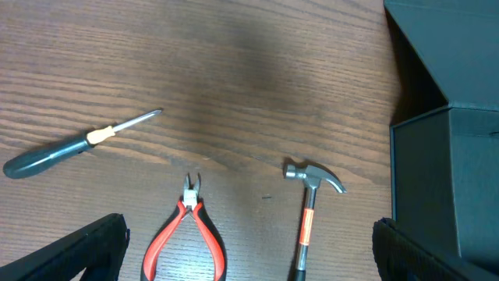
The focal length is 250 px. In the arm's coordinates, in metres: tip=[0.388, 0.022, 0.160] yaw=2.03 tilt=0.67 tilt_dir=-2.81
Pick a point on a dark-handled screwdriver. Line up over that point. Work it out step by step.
Dark-handled screwdriver: pixel (37, 160)
Going straight down, the gripper lands at: (232, 207)
Error right in the picture ≈ -0.184 m
Error up in the picture ≈ 0.041 m
Picture right, in the arm's axes = (cos(yaw), sin(yaw)) = (cos(2.03), sin(2.03)) = (-0.443, 0.896)
Picture up, in the arm's axes = (-sin(yaw), cos(yaw)) = (-0.896, -0.443)
Move = error right * picture right + error up * picture up = -0.184 * (-0.443, 0.896) + 0.041 * (-0.896, -0.443) = (0.045, -0.183) m
Target = tip + move = (0.388, 0.022) + (0.045, -0.183) = (0.433, -0.161) m
Distance to move = sqrt(0.045^2 + (-0.183)^2) = 0.188 m
Lined up before the move (within 0.02 m)? 0.188 >= 0.02, so no
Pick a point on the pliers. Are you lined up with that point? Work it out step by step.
Pliers: pixel (189, 204)
Going straight down, the gripper lands at: (232, 207)
Error right in the picture ≈ -0.042 m
Error up in the picture ≈ 0.003 m
Picture right, in the arm's axes = (cos(yaw), sin(yaw)) = (cos(2.03), sin(2.03)) = (-0.443, 0.896)
Picture up, in the arm's axes = (-sin(yaw), cos(yaw)) = (-0.896, -0.443)
Move = error right * picture right + error up * picture up = -0.042 * (-0.443, 0.896) + 0.003 * (-0.896, -0.443) = (0.016, -0.039) m
Target = tip + move = (0.388, 0.022) + (0.016, -0.039) = (0.404, -0.017) m
Distance to move = sqrt(0.016^2 + (-0.039)^2) = 0.042 m
Lined up (within 0.02 m)? 0.042 >= 0.02, so no
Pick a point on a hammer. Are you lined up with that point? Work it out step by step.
Hammer: pixel (310, 174)
Going straight down, the gripper lands at: (232, 207)
Error right in the picture ≈ 0.081 m
Error up in the picture ≈ 0.035 m
Picture right, in the arm's axes = (cos(yaw), sin(yaw)) = (cos(2.03), sin(2.03)) = (-0.443, 0.896)
Picture up, in the arm's axes = (-sin(yaw), cos(yaw)) = (-0.896, -0.443)
Move = error right * picture right + error up * picture up = 0.081 * (-0.443, 0.896) + 0.035 * (-0.896, -0.443) = (-0.067, 0.057) m
Target = tip + move = (0.388, 0.022) + (-0.067, 0.057) = (0.321, 0.079) m
Distance to move = sqrt((-0.067)^2 + 0.057^2) = 0.088 m
Lined up (within 0.02 m)? 0.088 >= 0.02, so no
